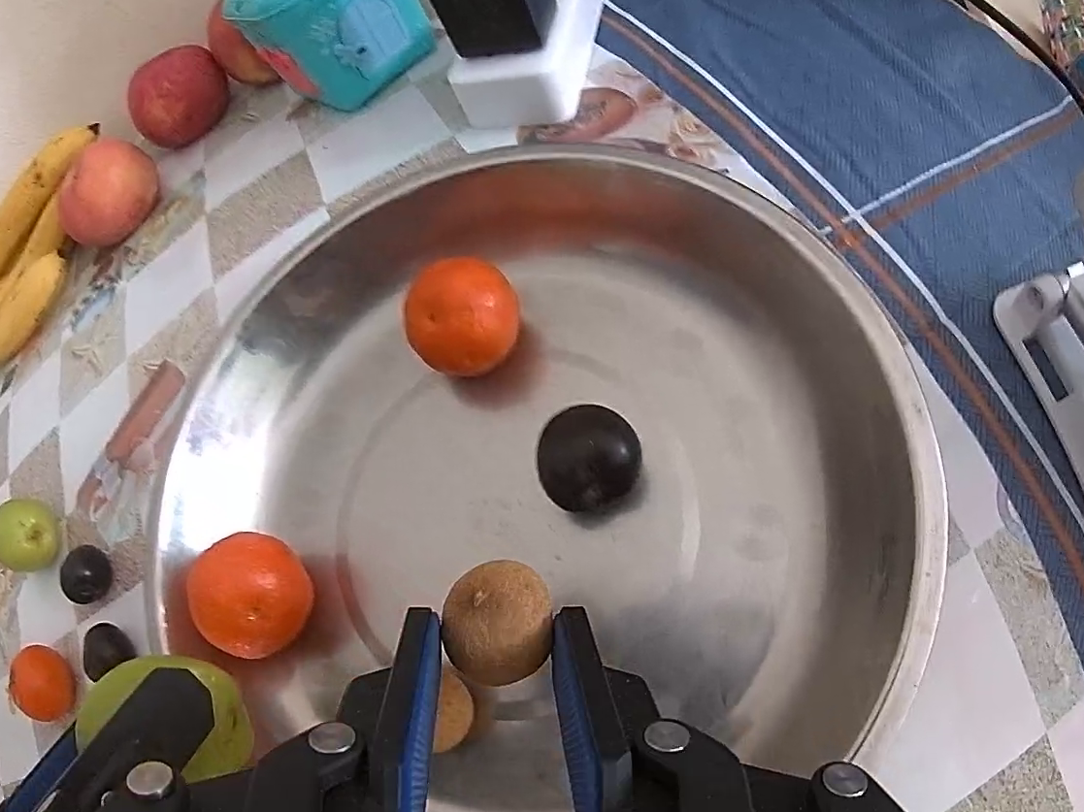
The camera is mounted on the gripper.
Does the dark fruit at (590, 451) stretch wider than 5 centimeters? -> no
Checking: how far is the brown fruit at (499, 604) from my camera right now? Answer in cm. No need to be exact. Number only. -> 12
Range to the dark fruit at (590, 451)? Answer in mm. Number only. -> 147
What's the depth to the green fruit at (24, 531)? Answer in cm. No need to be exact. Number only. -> 22
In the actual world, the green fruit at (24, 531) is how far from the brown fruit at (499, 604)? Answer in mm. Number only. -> 251
